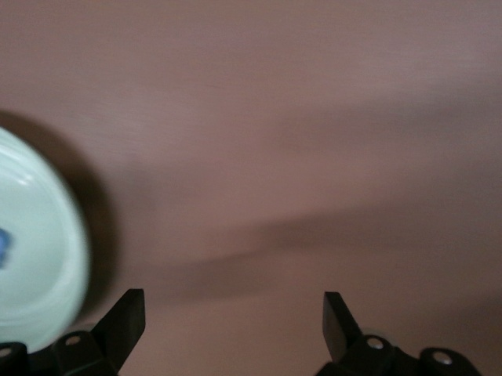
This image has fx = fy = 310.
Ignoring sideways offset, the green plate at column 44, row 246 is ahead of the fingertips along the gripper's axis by 8.1 centimetres.
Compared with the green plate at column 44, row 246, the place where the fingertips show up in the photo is lower.
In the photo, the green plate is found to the left of the gripper.
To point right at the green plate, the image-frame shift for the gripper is up.
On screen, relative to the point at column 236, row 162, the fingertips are lower.
